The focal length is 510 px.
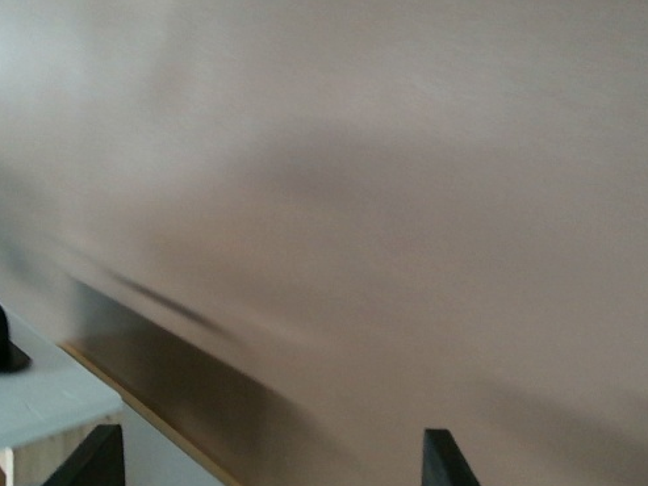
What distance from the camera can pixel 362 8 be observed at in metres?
0.291

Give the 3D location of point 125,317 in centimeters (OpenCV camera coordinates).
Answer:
(-20.2, 7.6, 50.9)

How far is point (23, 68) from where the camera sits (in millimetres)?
614

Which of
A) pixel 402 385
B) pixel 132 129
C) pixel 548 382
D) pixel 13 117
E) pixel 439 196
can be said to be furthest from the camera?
pixel 13 117

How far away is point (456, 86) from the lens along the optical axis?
0.851ft

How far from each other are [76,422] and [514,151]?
0.278 meters

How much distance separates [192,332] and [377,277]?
0.669ft

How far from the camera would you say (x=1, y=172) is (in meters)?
0.700

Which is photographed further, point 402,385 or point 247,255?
point 247,255

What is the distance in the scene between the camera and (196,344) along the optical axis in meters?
0.431

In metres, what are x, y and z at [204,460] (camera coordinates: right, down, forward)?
(-0.105, 0.190, 0.437)

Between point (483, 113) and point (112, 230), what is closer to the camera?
point (483, 113)

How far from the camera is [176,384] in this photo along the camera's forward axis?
0.461 meters

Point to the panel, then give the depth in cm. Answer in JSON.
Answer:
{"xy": [5, 390], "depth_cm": 29.5}

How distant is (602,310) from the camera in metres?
0.226

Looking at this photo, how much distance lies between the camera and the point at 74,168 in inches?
21.64

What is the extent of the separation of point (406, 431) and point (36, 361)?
24.4 cm

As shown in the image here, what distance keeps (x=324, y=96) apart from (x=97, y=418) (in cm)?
23.8
